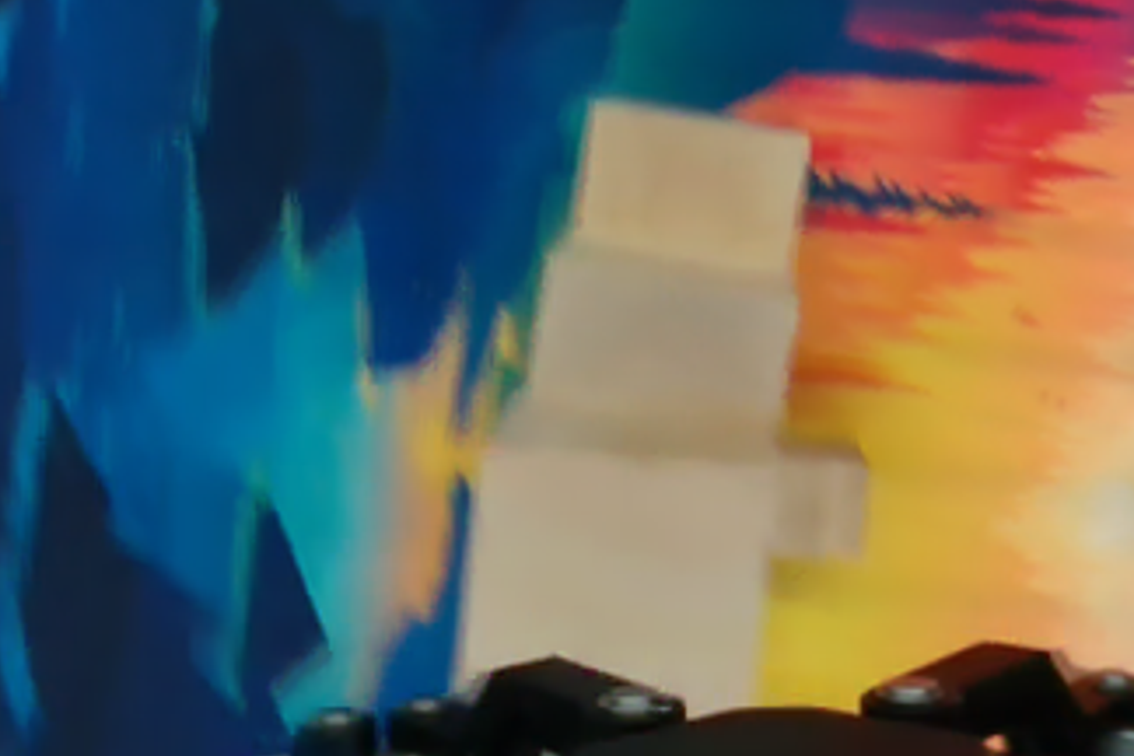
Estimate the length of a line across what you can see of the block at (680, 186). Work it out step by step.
Real size ≈ 6.0 cm
Edges: (581, 169), (801, 208)
Apparent size = √((801 − 581)² + (208 − 169)²) = 223 px
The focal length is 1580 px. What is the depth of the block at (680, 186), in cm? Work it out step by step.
Depth = focal length × real size / apparent size = 1580 × 6.0 / 223 = 42.5 cm
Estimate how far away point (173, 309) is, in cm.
48.0
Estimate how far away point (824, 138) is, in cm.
47.9
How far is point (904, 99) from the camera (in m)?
0.48
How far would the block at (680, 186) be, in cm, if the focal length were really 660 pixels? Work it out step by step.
Depth = focal length × real size / apparent size = 660 × 6.0 / 223 = 17.8 cm
